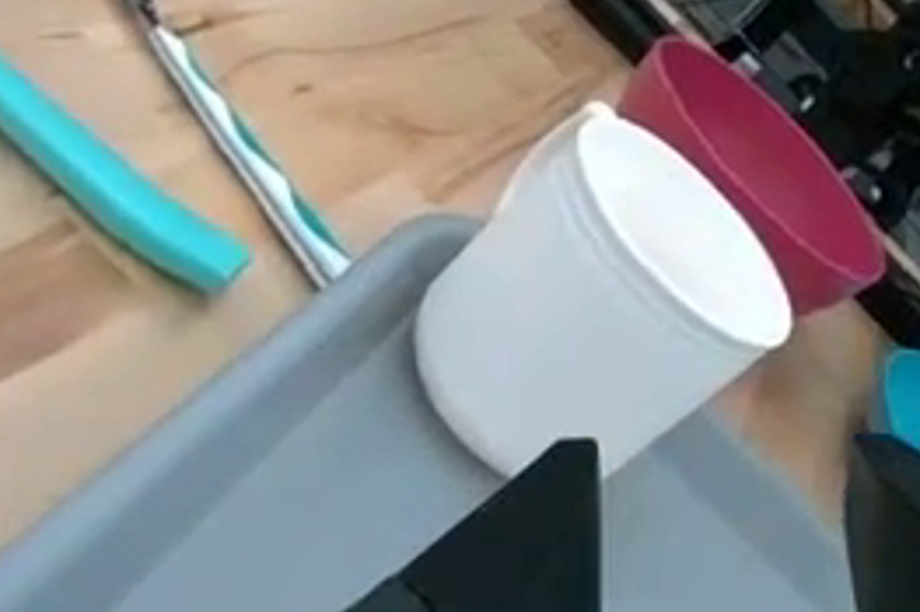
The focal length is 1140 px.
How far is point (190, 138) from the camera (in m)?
0.35
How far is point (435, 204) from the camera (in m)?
0.43
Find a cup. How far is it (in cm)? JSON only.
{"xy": [599, 299], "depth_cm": 30.0}
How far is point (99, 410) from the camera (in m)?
0.26
